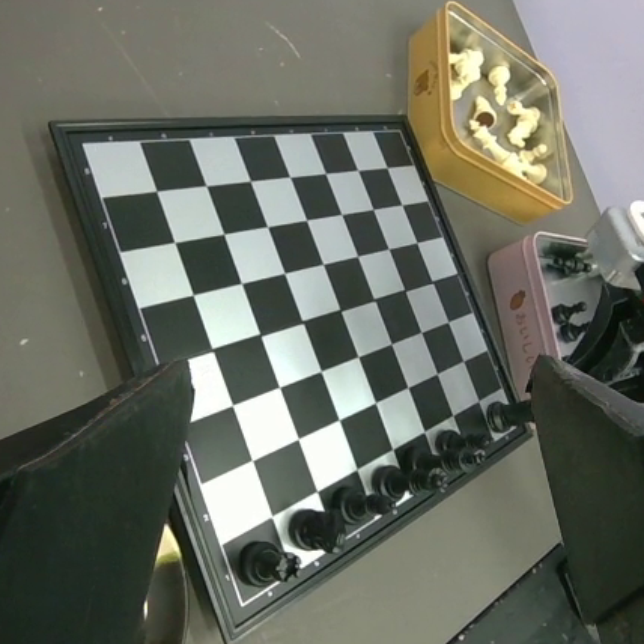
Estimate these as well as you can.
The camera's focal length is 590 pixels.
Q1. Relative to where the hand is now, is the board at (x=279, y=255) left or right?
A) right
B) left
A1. B

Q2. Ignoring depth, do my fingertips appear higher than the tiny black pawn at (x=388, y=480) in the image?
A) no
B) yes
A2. B

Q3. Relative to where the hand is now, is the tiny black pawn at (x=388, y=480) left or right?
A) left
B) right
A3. B

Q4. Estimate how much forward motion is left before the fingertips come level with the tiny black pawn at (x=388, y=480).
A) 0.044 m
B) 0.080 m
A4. B

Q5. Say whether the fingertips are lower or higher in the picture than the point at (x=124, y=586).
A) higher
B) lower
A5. A

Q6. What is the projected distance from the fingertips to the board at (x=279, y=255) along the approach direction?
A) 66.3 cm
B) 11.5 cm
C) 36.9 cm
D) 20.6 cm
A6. D

